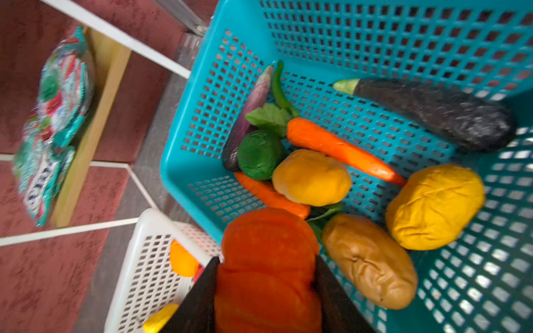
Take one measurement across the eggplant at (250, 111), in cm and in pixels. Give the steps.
Physical size: about 17.0 cm
Edge pixels: (226, 169), (271, 65)
Size in the image = sqrt((271 - 226)^2 + (169 - 65)^2) = 113 px
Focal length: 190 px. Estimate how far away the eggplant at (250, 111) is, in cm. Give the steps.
Distance from the camera = focal length * physical size / size in the image = 190 * 17.0 / 113 = 28.6 cm
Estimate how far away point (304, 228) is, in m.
0.090
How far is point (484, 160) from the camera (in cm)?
17.5
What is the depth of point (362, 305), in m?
0.173
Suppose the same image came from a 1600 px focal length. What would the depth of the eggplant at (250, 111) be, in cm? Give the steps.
Distance from the camera = focal length * physical size / size in the image = 1600 * 17.0 / 113 = 240.7 cm
